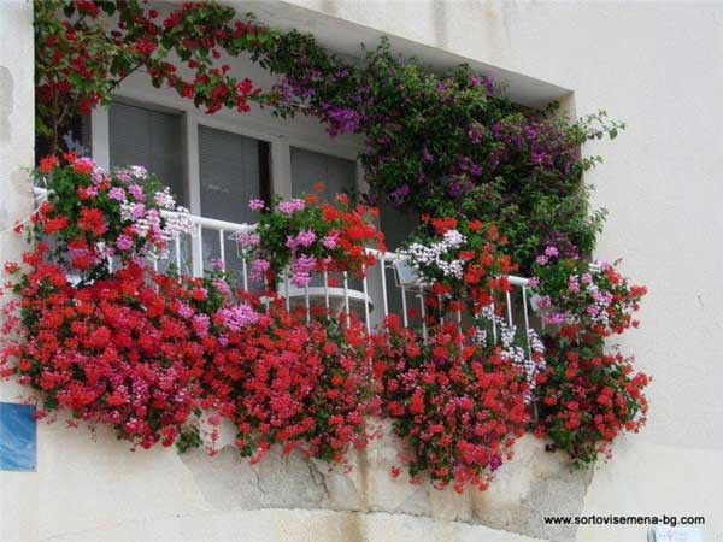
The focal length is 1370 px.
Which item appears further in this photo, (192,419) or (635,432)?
(635,432)

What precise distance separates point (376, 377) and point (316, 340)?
0.42m

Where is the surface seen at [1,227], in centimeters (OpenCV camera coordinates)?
(-145, -18, 551)

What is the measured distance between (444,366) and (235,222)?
65.3 inches

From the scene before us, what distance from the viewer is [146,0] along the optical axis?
666 cm

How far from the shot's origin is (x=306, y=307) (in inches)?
251

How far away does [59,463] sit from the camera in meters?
5.35

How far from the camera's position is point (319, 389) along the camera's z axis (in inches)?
238

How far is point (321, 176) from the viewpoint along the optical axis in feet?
26.8

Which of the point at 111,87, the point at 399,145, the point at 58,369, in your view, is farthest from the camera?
the point at 399,145

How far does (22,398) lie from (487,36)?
12.2 ft

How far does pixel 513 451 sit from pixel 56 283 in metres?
2.64

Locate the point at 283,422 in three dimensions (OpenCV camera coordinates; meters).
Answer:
(-0.34, 0.65, 5.91)

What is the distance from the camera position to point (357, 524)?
622 centimetres

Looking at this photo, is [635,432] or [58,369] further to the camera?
[635,432]

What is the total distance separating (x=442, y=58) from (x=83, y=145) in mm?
2068

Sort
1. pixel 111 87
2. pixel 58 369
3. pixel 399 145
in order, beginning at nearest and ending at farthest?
pixel 58 369
pixel 111 87
pixel 399 145

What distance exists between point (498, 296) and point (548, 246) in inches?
27.0

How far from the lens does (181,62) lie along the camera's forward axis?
7.30 meters

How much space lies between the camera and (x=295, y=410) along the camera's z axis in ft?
19.4

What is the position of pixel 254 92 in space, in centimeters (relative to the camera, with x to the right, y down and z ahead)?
(-56, -94, 718)

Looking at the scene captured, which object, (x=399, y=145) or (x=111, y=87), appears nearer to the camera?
(x=111, y=87)

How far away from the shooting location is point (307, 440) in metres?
6.08
